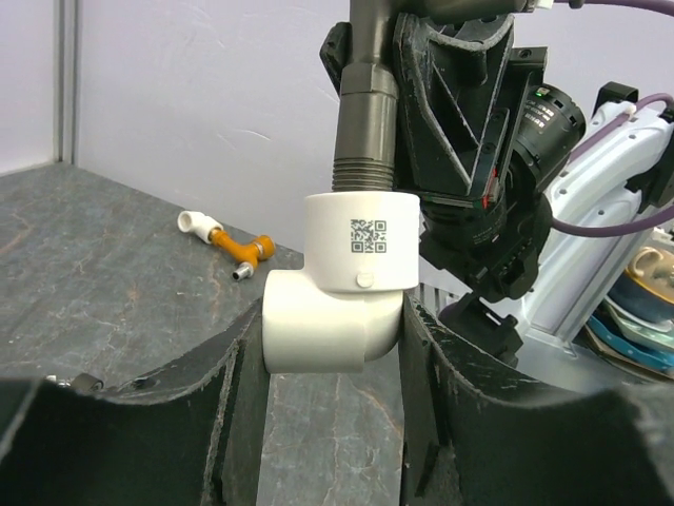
**Does the white elbow fitting at <331, 313> measure less than 11 cm from side to side? Return JSON.**
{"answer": true}

**Depth of the white elbow fitting at <331, 313> from the viewer? [cm] A rough figure will do. Return JSON.**
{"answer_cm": 12}

